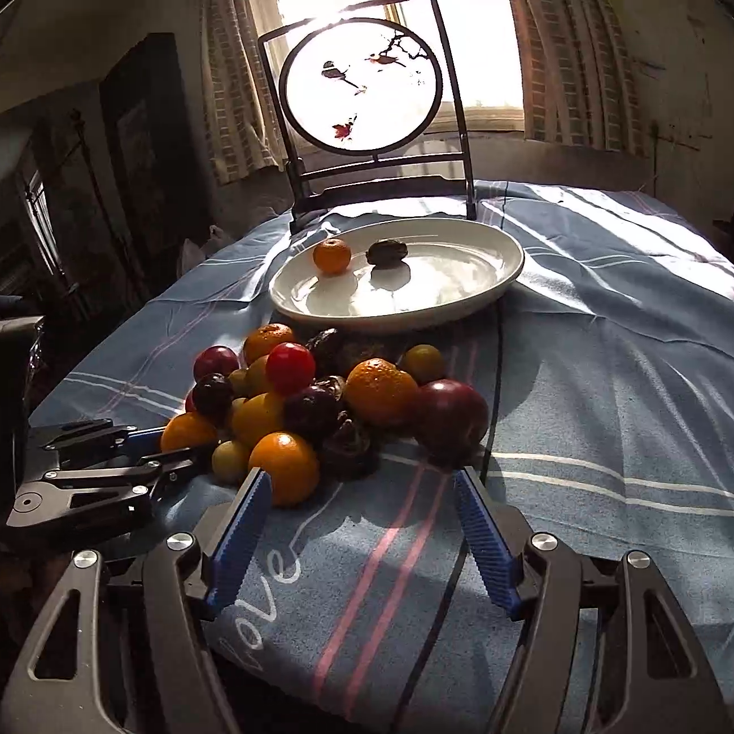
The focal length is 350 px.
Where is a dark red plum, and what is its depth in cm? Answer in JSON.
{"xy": [453, 415], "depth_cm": 16.0}
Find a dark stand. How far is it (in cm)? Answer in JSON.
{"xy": [362, 85], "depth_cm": 45.9}
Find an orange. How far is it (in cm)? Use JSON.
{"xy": [188, 432], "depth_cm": 19.5}
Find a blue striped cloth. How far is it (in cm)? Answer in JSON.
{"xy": [645, 367], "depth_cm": 18.6}
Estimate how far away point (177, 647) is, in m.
0.04
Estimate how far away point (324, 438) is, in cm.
18.1
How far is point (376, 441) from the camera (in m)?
0.20
